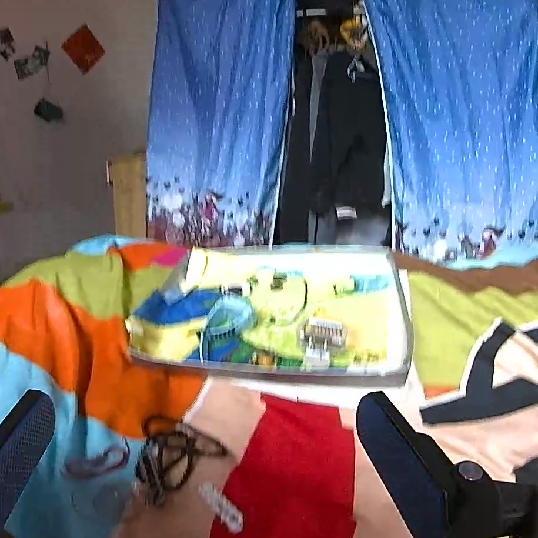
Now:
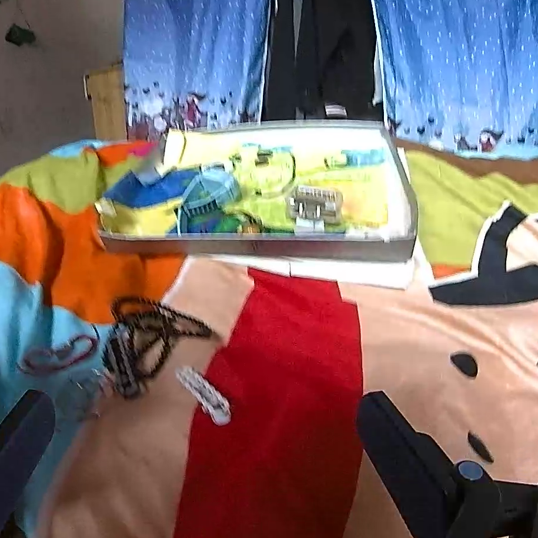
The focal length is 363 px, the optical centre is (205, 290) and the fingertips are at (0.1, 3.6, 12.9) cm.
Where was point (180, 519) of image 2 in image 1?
out of view
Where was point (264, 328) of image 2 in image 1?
[272, 449]
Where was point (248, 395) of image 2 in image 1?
[258, 508]
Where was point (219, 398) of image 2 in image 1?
[234, 511]
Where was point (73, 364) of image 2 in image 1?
[107, 472]
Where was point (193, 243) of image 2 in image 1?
[214, 371]
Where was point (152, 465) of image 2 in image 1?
out of view
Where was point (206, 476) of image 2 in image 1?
out of view
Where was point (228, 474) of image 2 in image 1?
out of view
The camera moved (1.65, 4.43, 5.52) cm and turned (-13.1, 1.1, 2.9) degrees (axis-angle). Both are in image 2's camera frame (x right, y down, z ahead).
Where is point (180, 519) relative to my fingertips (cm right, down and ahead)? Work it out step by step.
Match in image 1: out of view, so can't triangulate
Depth by eye ≈ 17.7 cm
Right of the camera ≈ -1.5 cm
Down from the camera ≈ 13.1 cm
From the fingertips = (right, down, depth) - fingertips = (-1.5, 13.1, 17.7) - (0.1, 3.6, 12.9) = (-1.6, 9.5, 4.8) cm
Is that point where the fingertips would close? no
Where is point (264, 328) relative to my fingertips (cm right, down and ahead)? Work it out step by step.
Match in image 1: (272, 449)
Lens distortion: too large to triangulate
Depth by eye ≈ 32.2 cm
Right of the camera = (x - centre x) × depth / focal length = (264 - 205) × 32.2 / 363 = 5.2 cm
Down from the camera = (y - centre y) × depth / focal length = (328 - 290) × 32.2 / 363 = 3.4 cm
From the fingertips = (right, down, depth) - fingertips = (5.2, 3.4, 32.2) - (0.1, 3.6, 12.9) = (5.1, -0.2, 19.3) cm
Is that point where the fingertips would close? no
